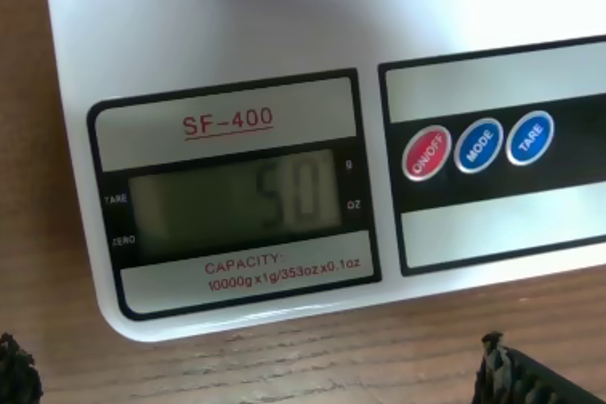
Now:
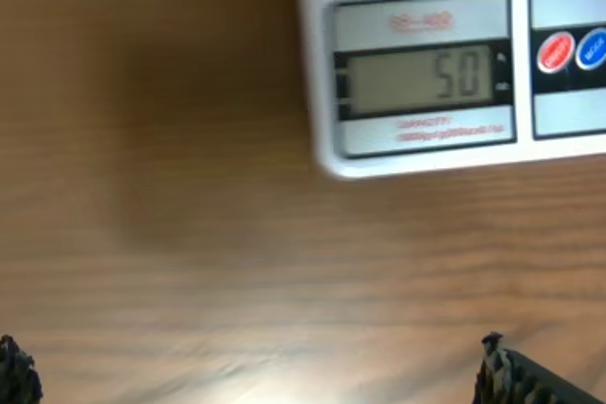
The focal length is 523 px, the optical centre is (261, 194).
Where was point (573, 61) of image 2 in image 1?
[451, 164]
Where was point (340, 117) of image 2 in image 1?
[121, 264]
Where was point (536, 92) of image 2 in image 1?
[402, 209]
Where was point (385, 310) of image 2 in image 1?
out of view
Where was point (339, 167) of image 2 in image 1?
[129, 331]
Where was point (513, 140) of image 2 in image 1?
[376, 277]
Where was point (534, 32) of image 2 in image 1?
[394, 128]
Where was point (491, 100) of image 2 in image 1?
[340, 225]
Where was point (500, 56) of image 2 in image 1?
[349, 164]
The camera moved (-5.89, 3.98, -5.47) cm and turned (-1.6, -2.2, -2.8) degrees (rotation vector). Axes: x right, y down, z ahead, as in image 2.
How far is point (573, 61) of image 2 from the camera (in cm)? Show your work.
Match in image 1: (451, 164)
Lens distortion: small
Without the rotation = (451, 164) rotated by (1.6, 2.2, 2.8) degrees = (476, 159)
Disparity in y = 159 - 61 = 98 px
Pixels from centre = 159 - 194 = -35 px
Depth = (focal length * move down - pixels from centre * move ahead) / disparity = (523 * 3.98 - (-35) * (-5.47)) / 98 = (2081.54 - 191.45) / 98 = 1890.09 / 98 = 19.3 cm
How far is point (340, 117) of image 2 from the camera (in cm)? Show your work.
Match in image 1: (121, 264)
Lens distortion: small
Without the rotation = (121, 264) rotated by (1.6, 2.2, 2.8) degrees = (140, 242)
Disparity in x = 140 - 340 = -200 px
Pixels from centre = 140 - 261 = -121 px
Depth = (focal length * move right - pixels from centre * move ahead) / disparity = (523 * (-5.89) - (-121) * (-5.47)) / (-200) = (-3080.47 - 661.87) / (-200) = -3742.34 / (-200) = 18.7 cm
